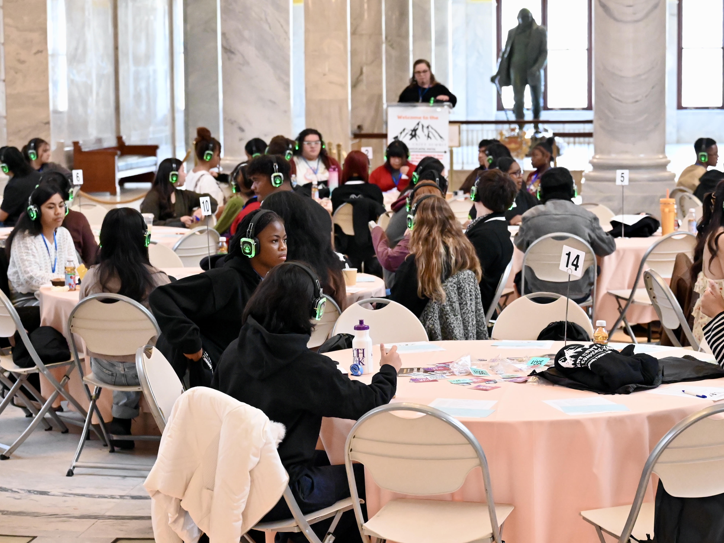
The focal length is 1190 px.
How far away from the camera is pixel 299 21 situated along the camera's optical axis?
2919cm

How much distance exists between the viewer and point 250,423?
3.39m

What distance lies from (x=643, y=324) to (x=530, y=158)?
192 inches

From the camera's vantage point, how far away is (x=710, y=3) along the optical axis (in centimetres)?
2953

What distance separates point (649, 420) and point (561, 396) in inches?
13.3

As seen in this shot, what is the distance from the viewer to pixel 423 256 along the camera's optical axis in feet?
18.3

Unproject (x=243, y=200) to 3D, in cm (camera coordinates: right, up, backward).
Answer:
(-84, 50, -852)

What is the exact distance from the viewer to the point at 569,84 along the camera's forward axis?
30.0 metres

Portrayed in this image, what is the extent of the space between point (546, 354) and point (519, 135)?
1524cm

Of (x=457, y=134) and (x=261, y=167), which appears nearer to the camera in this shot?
(x=261, y=167)

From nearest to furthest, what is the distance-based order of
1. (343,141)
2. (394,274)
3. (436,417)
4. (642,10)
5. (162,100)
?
(436,417), (394,274), (642,10), (343,141), (162,100)

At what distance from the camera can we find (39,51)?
18.5 m

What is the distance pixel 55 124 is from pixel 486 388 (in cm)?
1612

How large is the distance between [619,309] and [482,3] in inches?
889

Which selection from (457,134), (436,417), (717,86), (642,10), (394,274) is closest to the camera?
(436,417)

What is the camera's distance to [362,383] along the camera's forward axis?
375cm

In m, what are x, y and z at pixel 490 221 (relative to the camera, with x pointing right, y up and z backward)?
(0.73, 0.28, -6.73)

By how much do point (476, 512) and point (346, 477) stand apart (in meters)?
0.45

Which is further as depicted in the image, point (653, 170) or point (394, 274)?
point (653, 170)

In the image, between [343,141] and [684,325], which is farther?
[343,141]

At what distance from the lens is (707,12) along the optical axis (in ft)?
97.1

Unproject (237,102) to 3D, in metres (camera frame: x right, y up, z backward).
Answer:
(-1.25, 1.70, -12.01)

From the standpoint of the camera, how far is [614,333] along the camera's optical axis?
7991 millimetres
